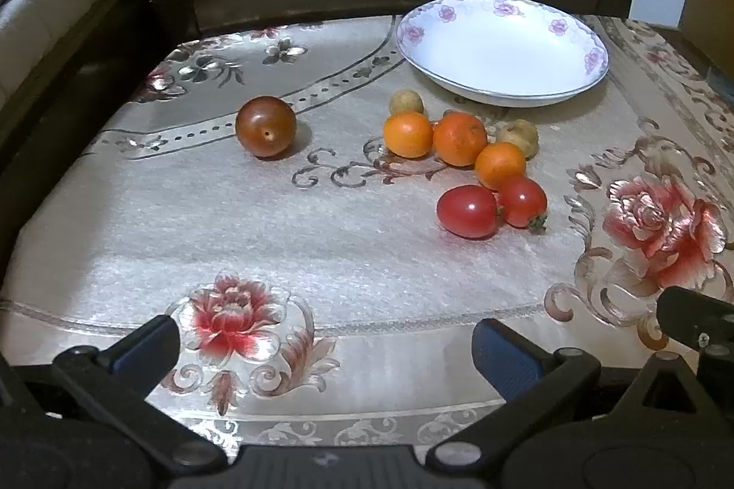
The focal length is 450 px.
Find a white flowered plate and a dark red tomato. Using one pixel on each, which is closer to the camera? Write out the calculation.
White flowered plate: pixel (502, 51), depth: about 36.1 cm
Dark red tomato: pixel (466, 210), depth: about 23.4 cm
Comparison: 23.4 < 36.1
Closer to the camera: dark red tomato
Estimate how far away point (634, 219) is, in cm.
23.2
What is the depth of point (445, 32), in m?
0.38
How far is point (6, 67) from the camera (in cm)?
24.3
